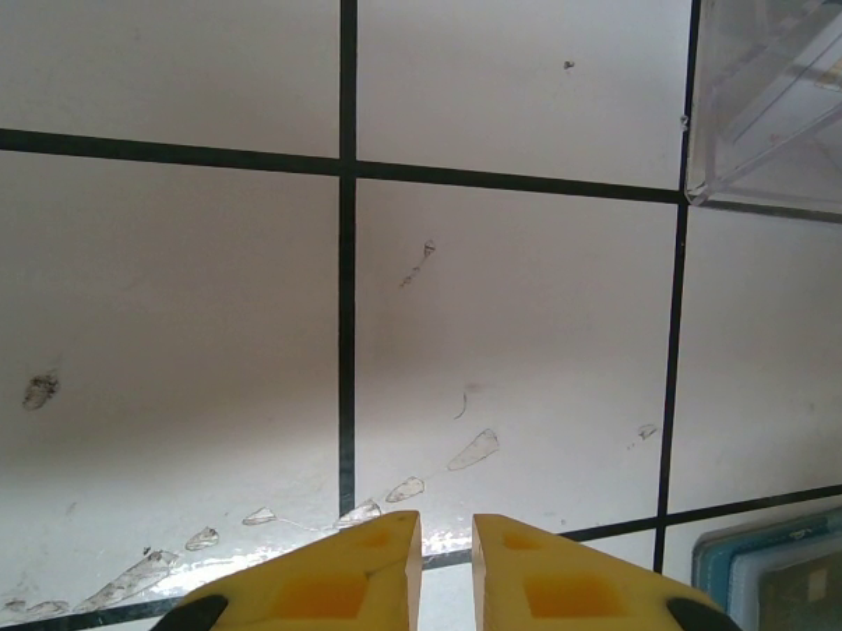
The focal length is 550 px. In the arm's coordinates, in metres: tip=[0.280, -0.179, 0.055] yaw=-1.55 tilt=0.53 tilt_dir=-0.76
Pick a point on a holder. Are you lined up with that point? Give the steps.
Holder: pixel (804, 588)
Going straight down, the gripper lands at: (372, 458)
Error right in the picture ≈ 0.149 m
Error up in the picture ≈ -0.060 m
Picture right, in the arm's axes = (cos(yaw), sin(yaw)) = (cos(-1.55), sin(-1.55)) = (0.021, -1.000)
Picture up, in the arm's axes = (-sin(yaw), cos(yaw)) = (1.000, 0.021)
Move = error right · picture right + error up · picture up = 0.149 · (0.021, -1.000) + (-0.060) · (1.000, 0.021) = (-0.057, -0.150) m
Goal = tip + move = (0.280, -0.179) + (-0.057, -0.150) = (0.223, -0.329) m
Distance to move = √((-0.057)² + (-0.150)²) = 0.160 m
Lined up (within 0.02 m)? 0.160 ≥ 0.02, so no
